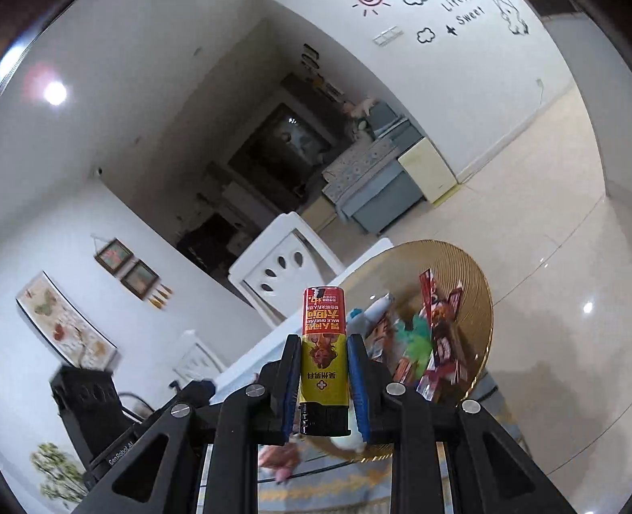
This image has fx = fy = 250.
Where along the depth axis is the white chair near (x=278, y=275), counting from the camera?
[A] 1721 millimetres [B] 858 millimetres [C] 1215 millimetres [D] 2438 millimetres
B

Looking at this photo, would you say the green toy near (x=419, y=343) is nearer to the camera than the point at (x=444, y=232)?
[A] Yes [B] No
A

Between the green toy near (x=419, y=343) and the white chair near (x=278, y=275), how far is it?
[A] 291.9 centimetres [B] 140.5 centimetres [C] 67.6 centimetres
C

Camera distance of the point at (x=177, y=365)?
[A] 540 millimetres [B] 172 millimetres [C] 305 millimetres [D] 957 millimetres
D

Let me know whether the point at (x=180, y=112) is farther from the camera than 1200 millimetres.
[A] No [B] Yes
B

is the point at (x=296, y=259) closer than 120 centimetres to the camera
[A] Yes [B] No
A

